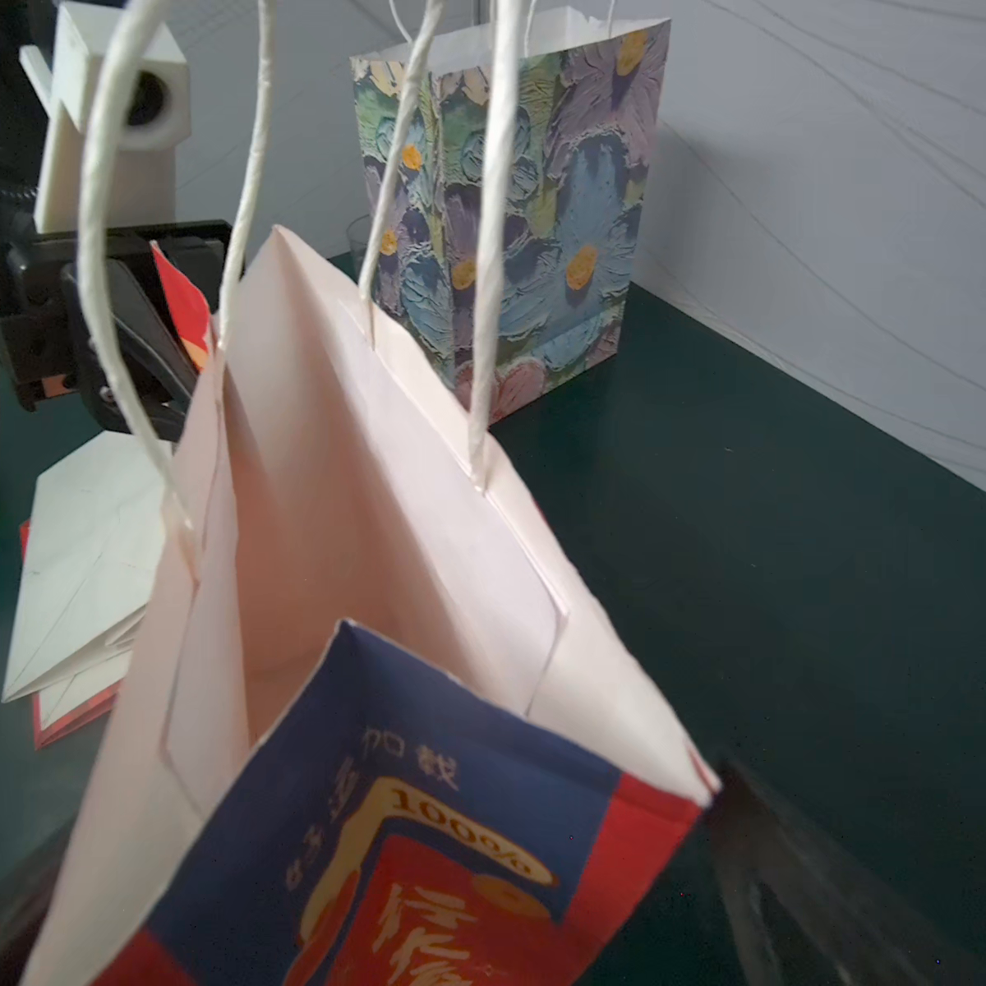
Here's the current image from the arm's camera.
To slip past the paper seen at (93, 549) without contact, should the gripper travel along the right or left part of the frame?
right
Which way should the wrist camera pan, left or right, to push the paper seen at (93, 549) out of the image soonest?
right
